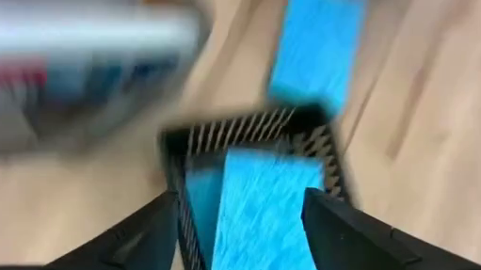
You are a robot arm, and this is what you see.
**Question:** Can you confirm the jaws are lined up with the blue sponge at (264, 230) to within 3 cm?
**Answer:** no

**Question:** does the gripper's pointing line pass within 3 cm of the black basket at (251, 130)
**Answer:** yes

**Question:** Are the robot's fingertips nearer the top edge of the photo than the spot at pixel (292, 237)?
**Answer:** Yes.

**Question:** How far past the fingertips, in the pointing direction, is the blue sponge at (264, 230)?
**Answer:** Around 5.7 cm forward.

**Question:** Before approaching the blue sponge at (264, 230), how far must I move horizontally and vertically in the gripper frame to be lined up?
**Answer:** Move the gripper 1.9 cm right and 5.2 cm down.

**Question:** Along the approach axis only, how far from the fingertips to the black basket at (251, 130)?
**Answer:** It's 11.5 cm.

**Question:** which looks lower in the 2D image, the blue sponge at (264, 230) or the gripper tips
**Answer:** The blue sponge at (264, 230) is lower in the 2D image.

